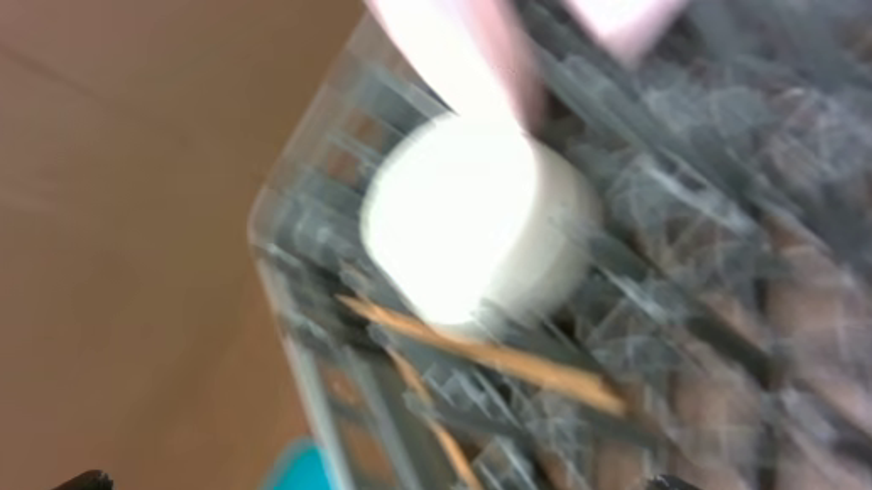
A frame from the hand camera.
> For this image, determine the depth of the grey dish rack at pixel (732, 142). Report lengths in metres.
0.256
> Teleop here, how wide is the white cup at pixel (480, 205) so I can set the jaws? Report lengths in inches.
5.0
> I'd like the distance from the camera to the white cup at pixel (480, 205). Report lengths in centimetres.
25.9
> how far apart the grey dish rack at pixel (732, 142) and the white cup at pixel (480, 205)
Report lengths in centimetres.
12.2
